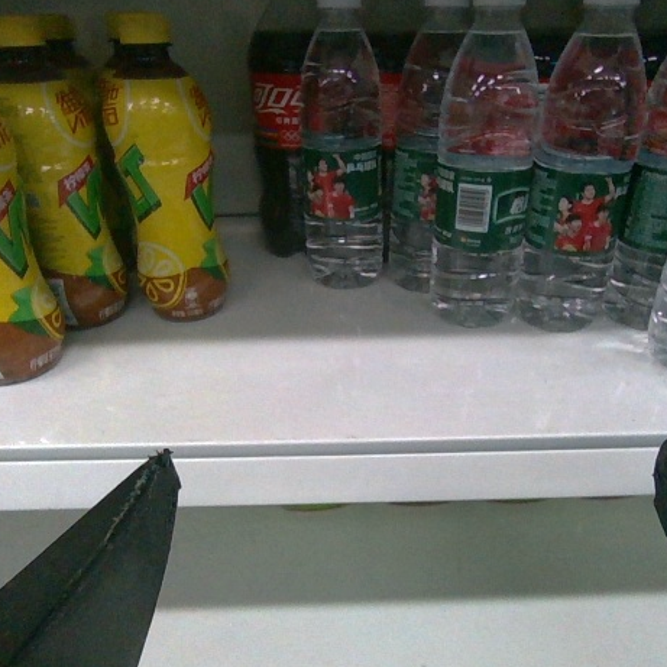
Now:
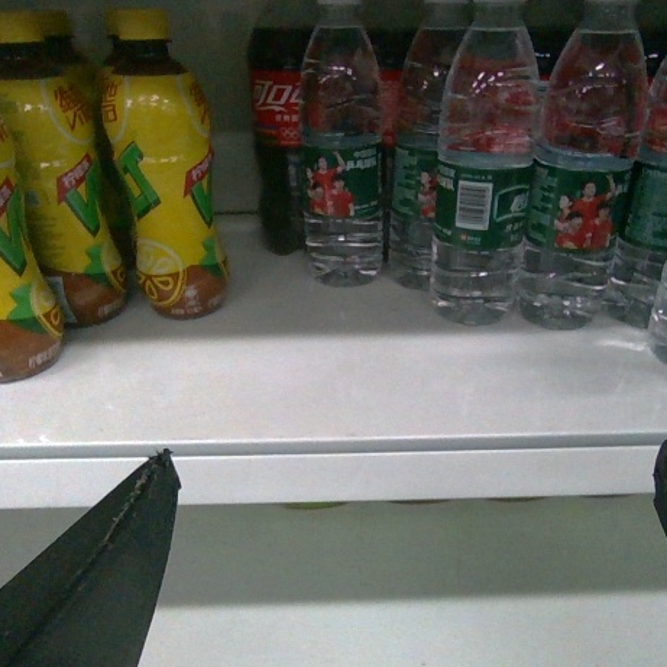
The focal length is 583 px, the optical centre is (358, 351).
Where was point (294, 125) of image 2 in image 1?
[294, 127]
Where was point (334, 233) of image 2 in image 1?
[335, 235]
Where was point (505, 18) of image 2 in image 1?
[505, 21]
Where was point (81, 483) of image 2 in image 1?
[82, 485]
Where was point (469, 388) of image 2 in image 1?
[469, 390]
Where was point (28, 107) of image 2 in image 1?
[29, 110]
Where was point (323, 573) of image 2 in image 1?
[323, 575]
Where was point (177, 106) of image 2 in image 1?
[178, 109]
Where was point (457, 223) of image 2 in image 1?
[457, 225]
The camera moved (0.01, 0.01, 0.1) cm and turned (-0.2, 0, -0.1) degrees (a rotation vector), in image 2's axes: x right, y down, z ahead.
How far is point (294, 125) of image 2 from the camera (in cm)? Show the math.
In image 1: (294, 127)
Lens distortion: small
With the camera's turn undone = (294, 127) rotated by (0.2, 0, 0.1) degrees = (294, 125)
Parallax in x = 294 - 294 = 0 px, too small to triangulate
Depth ~ 47.0 cm
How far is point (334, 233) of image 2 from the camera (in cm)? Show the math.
In image 1: (335, 235)
Lens distortion: small
With the camera's turn undone = (335, 235) rotated by (0.2, 0, 0.1) degrees = (335, 233)
Parallax in x = 335 - 334 = 1 px, too small to triangulate
Depth ~ 46.9 cm
